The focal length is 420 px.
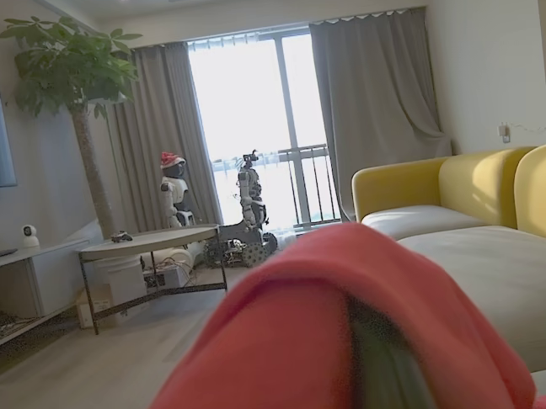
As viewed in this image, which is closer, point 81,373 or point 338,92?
point 81,373

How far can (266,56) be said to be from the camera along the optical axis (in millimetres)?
3996

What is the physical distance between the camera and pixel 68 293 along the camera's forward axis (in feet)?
7.949

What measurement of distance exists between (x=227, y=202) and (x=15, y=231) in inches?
67.02

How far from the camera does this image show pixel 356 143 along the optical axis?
364.1 centimetres

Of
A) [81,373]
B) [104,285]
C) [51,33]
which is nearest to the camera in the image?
[81,373]

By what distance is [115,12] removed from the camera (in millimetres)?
4015

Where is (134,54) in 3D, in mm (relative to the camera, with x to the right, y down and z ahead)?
(-1256, -1384, 3972)

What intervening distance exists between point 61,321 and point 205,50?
2.603 meters

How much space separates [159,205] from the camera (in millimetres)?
3864

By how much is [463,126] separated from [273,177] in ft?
5.884

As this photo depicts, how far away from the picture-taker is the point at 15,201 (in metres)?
2.712

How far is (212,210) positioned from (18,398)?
2.254 m

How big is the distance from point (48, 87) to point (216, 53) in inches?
60.38

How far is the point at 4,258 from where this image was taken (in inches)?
85.58

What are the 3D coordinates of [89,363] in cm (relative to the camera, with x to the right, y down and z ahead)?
(-79.1, 69.7, 200.2)

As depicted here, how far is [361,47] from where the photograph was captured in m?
3.656

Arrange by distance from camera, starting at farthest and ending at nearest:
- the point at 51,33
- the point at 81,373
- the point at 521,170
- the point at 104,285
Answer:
the point at 51,33, the point at 104,285, the point at 81,373, the point at 521,170

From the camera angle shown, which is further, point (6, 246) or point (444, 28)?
point (444, 28)

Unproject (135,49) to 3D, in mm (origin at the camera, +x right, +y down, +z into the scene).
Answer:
(-1248, -1430, 3968)

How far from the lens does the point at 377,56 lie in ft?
11.857

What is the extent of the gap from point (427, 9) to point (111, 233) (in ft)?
10.515

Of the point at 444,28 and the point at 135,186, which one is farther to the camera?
the point at 135,186
